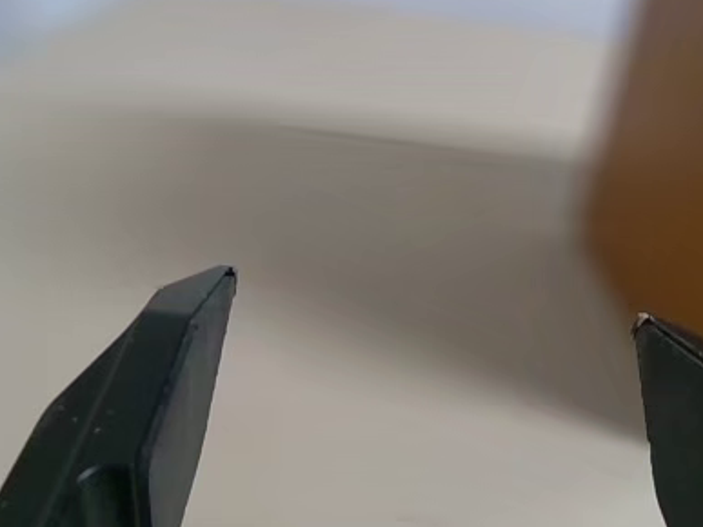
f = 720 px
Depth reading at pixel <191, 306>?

Around 8.7 centimetres.

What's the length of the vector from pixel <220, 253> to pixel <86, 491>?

Estimated: 20.8 centimetres.

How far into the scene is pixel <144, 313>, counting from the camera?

I'd say 8.5 centimetres.

